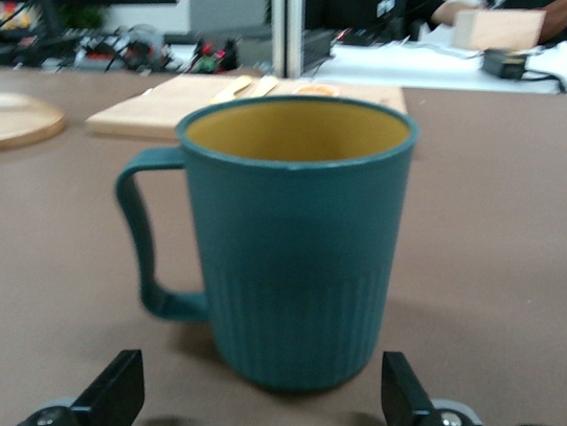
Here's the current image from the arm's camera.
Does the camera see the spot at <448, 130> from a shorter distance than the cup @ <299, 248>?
No

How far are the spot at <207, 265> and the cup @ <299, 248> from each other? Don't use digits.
Four centimetres

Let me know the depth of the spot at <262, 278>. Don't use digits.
Thirteen centimetres

